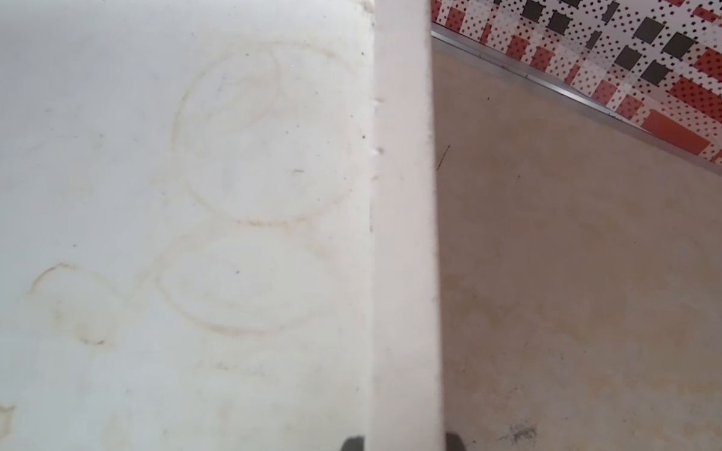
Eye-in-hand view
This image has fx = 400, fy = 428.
Say how far the surface at x=611, y=339 is from the surface at x=590, y=182. Answer: 15.1 cm
Roughly how far is the surface at x=648, y=320 from the surface at x=497, y=68 in the actual scene? Answer: 30.6 cm
If you measured straight from the surface at x=715, y=169 to the surface at x=25, y=202 with a ruler, what would you get? Answer: 57.9 cm
Please verify whether the lens is less than 74 cm from the surface at x=598, y=37. Answer: Yes
